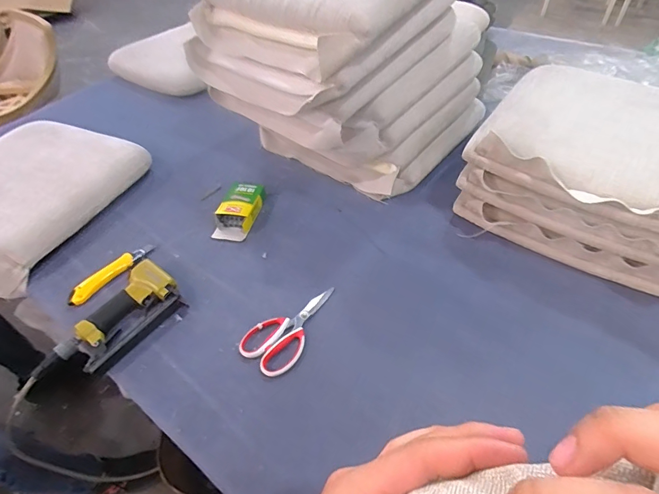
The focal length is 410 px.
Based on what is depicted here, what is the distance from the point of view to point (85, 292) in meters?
0.786

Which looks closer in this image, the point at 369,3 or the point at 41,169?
the point at 369,3

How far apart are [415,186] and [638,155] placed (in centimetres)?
41.8

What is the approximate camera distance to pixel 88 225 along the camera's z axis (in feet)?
3.011

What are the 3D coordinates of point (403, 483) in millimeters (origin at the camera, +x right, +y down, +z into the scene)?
(37, 118, 203)

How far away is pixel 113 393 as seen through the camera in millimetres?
1516

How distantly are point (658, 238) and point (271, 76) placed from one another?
73.9 cm

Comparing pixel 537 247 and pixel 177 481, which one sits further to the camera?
pixel 177 481

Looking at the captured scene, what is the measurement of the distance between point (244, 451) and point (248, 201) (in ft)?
1.752

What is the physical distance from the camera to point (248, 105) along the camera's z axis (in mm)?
943

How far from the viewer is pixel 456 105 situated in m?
0.988

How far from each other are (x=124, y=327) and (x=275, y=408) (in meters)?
0.315

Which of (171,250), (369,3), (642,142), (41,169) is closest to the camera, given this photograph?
(369,3)

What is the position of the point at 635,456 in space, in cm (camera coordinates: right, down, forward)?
(10.3, 7.1, 13.7)

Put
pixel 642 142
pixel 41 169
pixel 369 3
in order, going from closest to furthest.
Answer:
pixel 369 3 → pixel 642 142 → pixel 41 169

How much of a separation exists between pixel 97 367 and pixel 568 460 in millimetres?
696

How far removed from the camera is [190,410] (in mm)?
622

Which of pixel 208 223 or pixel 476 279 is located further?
pixel 208 223

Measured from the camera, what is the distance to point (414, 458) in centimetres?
20.7

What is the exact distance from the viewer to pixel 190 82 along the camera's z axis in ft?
4.630

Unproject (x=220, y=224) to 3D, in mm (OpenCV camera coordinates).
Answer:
(-242, -50, 908)

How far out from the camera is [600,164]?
69.2cm

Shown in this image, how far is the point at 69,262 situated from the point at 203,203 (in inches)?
12.04
